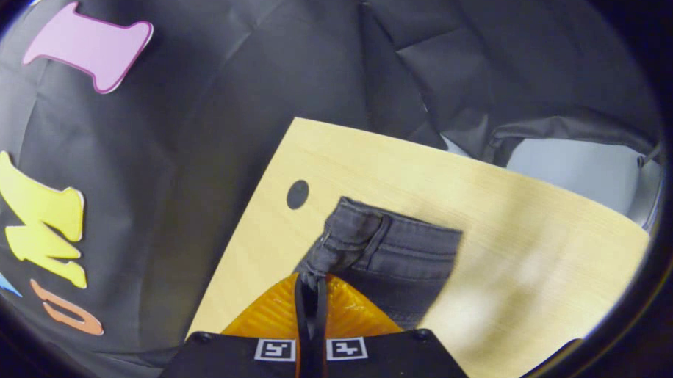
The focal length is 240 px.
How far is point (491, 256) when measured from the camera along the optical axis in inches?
6.80

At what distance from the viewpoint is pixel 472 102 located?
26.42 inches

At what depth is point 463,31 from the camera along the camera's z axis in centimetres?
43.8

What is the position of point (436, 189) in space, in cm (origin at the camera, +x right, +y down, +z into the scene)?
(10.7, 0.2, 23.5)

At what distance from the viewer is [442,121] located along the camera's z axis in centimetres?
79.7

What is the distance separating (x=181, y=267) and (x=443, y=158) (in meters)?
0.575

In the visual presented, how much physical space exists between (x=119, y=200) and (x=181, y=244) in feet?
0.591

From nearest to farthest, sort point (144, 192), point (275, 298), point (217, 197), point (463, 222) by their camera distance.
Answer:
point (275, 298) → point (463, 222) → point (144, 192) → point (217, 197)

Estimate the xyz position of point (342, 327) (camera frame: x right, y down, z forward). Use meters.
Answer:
(0.005, 0.067, 0.084)

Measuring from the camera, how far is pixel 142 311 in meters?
0.388

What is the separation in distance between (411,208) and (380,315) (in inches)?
6.69

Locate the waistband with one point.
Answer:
[351,241]

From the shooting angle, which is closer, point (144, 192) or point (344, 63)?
point (144, 192)

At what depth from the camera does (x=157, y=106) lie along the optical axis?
293 mm

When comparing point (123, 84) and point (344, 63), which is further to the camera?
point (344, 63)

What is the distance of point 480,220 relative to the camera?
192mm

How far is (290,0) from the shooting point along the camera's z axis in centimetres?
33.0

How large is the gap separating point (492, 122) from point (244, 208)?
2.963 ft
